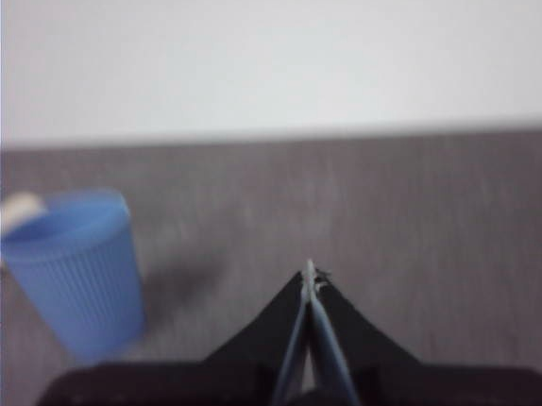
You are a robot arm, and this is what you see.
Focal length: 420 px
A ruler laid along the blue cup would read about 4.5 inches.
The range from the camera to the blue cup is 9.9 inches.
